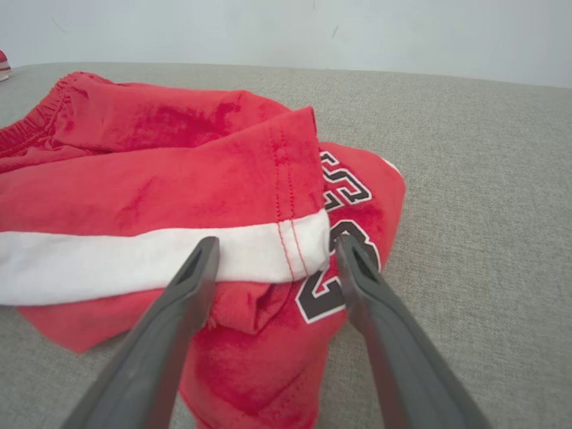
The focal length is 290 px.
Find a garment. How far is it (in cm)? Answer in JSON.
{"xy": [71, 201], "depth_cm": 12.8}
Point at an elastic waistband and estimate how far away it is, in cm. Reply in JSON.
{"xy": [5, 143], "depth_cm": 19.3}
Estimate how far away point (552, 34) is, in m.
0.363
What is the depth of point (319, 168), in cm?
11.6
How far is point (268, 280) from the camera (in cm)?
10.8
